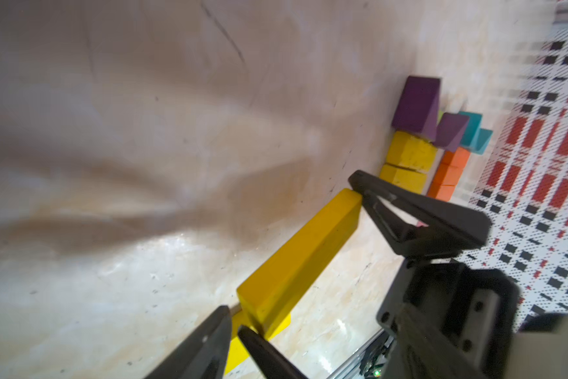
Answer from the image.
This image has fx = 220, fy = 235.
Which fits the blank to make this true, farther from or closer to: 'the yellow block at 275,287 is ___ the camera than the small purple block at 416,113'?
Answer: Closer to.
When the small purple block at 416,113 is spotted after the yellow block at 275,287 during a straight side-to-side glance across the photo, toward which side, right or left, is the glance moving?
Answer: Right.
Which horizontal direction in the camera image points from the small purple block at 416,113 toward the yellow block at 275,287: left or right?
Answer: Left.
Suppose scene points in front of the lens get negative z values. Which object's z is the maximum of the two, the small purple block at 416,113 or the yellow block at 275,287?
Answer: The yellow block.
